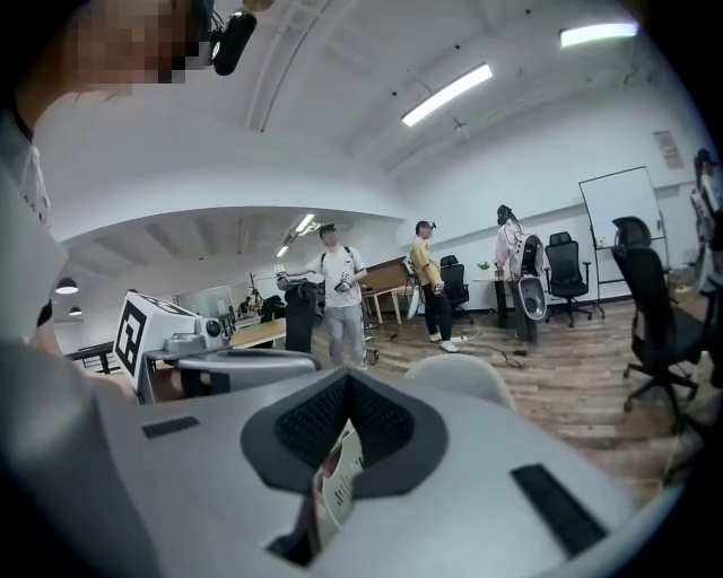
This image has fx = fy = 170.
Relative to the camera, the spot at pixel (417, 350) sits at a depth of 204.0 centimetres.
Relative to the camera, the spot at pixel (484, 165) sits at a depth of 185.9 centimetres.
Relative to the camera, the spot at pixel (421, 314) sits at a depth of 340.5 centimetres.
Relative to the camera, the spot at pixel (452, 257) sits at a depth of 267.2 centimetres.
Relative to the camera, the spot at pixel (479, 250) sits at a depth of 232.4 centimetres.
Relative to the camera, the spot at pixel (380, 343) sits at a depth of 260.7 centimetres.
